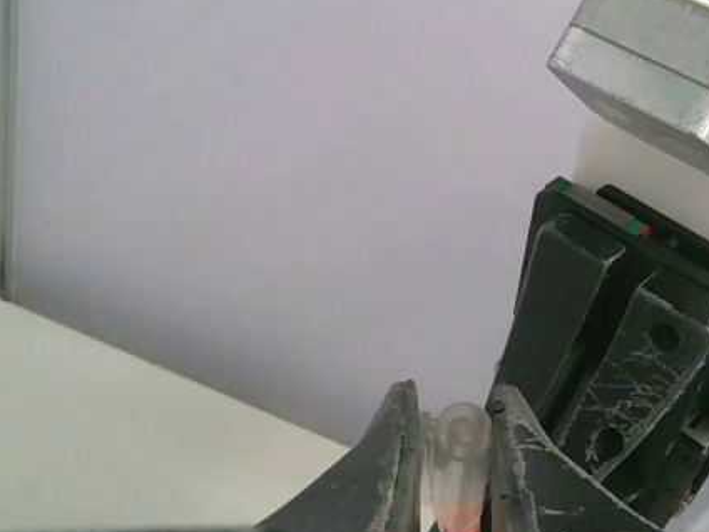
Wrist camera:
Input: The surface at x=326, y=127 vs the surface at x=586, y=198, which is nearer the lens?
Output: The surface at x=586, y=198
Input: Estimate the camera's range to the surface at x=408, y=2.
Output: 68.0 cm
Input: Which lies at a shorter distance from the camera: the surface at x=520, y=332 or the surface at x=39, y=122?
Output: The surface at x=520, y=332
